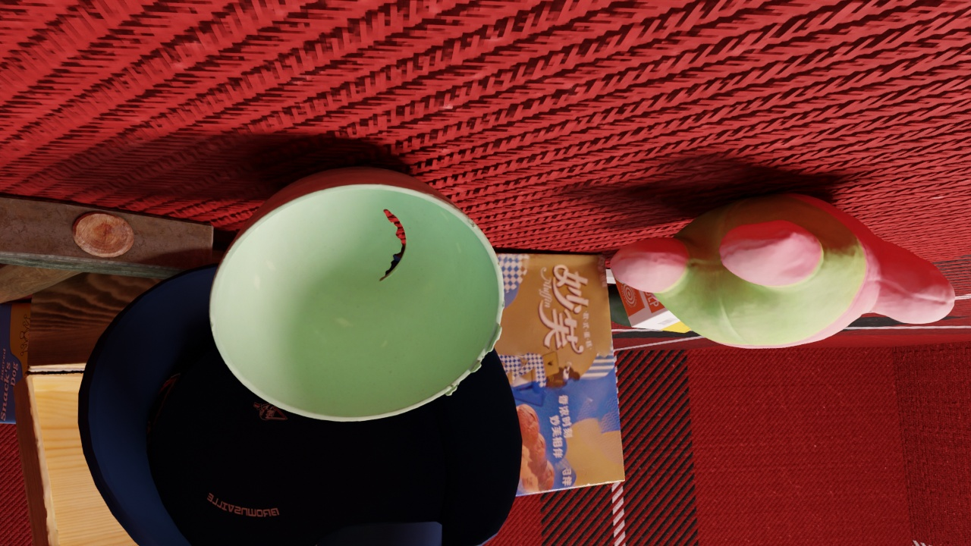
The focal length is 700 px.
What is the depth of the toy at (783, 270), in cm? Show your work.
Edges: (612, 260), (953, 305)
Actual span: about 22.6 cm
Span in pixels = sqrt((953 - 612)^2 + (305 - 260)^2) = 344 px
Depth = focal length * actual span / span in pixels = 700 * 22.6 / 344 = 46.0 cm
